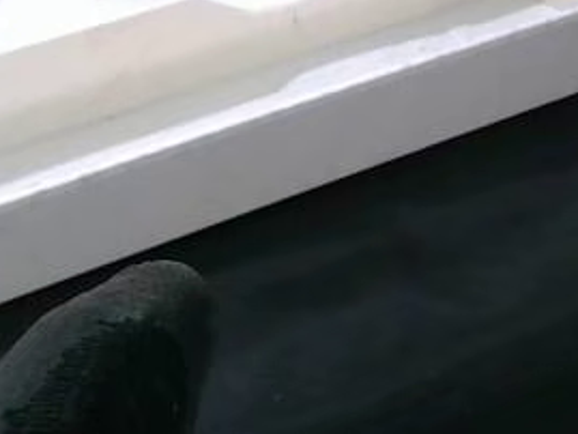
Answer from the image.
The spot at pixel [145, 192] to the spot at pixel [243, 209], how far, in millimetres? 27mm
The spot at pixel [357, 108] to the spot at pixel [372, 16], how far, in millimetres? 48mm
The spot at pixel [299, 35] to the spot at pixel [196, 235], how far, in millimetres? 66mm
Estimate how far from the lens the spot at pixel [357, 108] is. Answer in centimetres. 22.3cm
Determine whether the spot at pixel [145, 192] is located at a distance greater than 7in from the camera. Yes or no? Yes
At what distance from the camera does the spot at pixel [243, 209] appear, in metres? 0.238m
